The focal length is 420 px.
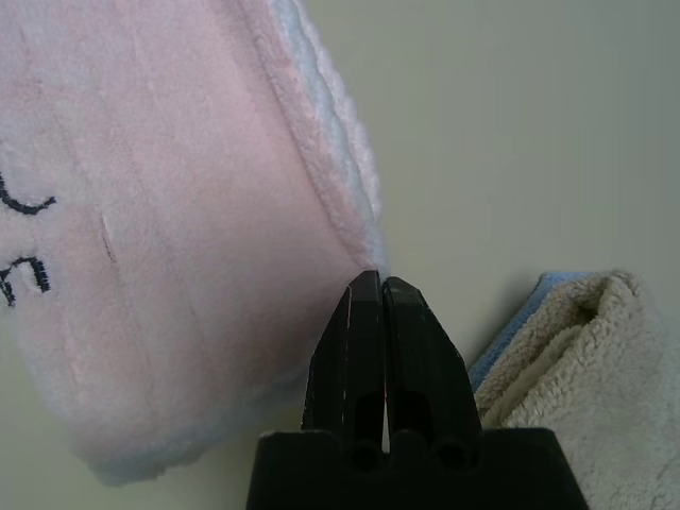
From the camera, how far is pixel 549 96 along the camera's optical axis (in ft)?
0.786

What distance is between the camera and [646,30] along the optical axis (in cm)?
30.6

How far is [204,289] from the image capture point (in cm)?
12.7

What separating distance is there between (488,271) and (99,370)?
0.556ft

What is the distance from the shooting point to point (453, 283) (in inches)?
7.61

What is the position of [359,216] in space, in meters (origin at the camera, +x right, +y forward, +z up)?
(0.009, 0.145, 0.014)

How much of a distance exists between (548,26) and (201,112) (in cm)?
22.1

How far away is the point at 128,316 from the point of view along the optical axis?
0.118 meters

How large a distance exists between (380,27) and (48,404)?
18.2cm

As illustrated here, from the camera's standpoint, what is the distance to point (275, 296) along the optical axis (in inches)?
5.36

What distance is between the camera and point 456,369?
84 millimetres

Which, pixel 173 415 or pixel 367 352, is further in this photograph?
pixel 173 415

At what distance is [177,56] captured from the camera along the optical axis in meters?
0.130

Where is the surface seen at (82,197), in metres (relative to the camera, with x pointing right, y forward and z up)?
(-0.071, 0.116, 0.016)

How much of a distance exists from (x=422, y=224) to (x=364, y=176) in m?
0.042

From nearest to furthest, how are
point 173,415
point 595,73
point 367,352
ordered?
point 367,352 < point 173,415 < point 595,73

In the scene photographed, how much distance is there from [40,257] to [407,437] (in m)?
0.106

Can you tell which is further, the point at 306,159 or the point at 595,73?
the point at 595,73

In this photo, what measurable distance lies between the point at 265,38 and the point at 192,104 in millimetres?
34

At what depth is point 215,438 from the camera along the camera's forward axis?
128 millimetres

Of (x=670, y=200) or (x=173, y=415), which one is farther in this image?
(x=670, y=200)

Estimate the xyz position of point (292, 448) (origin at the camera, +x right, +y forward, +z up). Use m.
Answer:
(-0.006, 0.063, -0.029)

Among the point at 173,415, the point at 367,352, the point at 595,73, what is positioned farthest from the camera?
the point at 595,73
